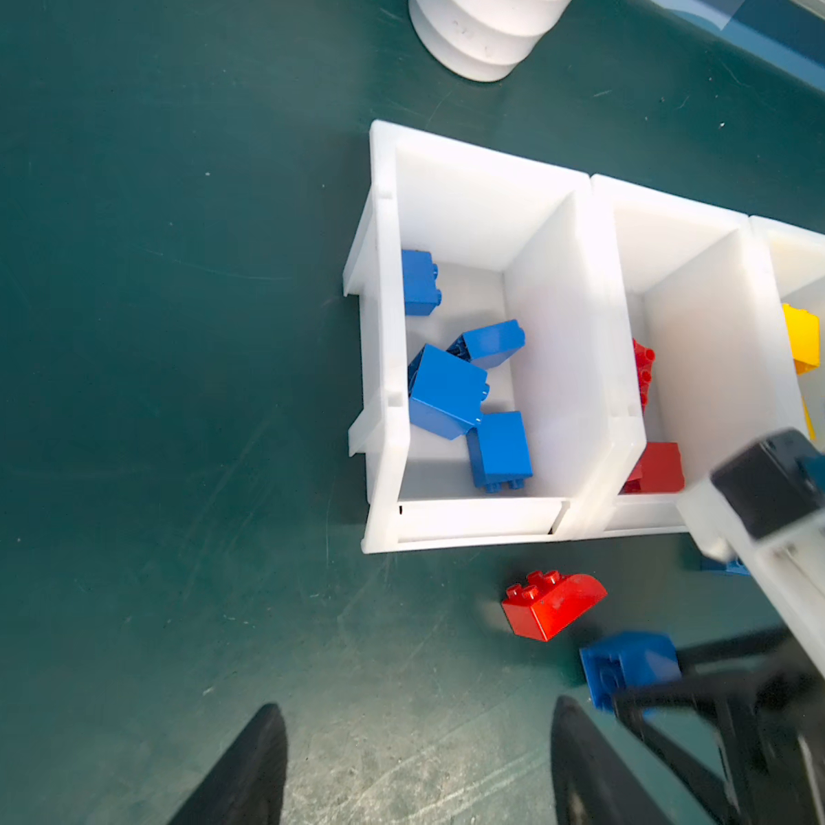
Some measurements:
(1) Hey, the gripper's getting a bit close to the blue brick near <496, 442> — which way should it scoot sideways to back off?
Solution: left
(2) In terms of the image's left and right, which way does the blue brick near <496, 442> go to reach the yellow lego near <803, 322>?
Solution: right
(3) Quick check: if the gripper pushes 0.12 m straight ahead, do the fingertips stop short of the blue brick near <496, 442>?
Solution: yes
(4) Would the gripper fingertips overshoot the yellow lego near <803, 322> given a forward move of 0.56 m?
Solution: yes
